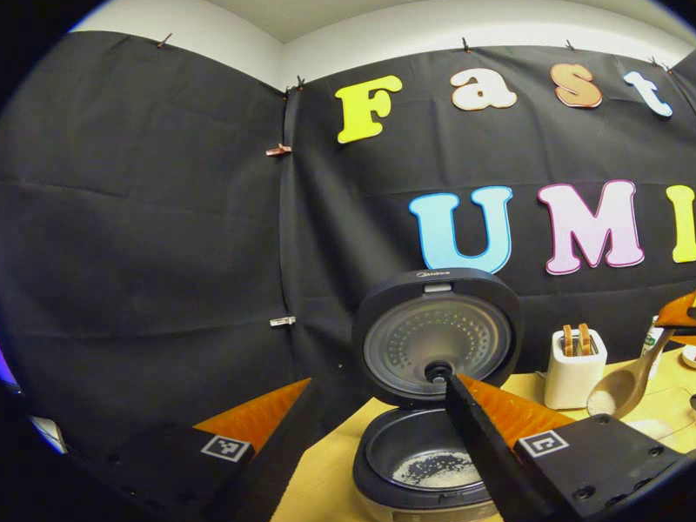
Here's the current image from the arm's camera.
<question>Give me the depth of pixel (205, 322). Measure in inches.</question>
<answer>roughly 29.0 in</answer>
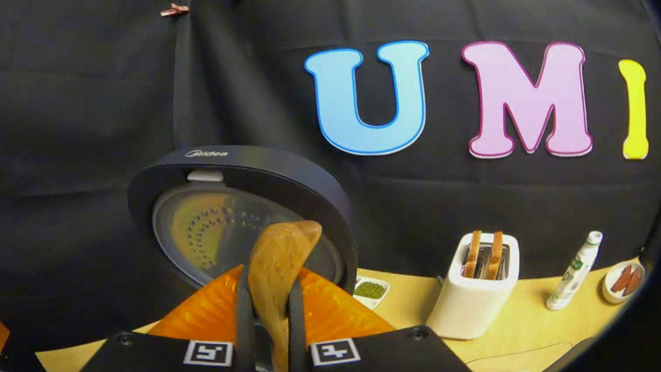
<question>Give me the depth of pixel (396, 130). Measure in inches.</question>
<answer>roughly 26.4 in</answer>
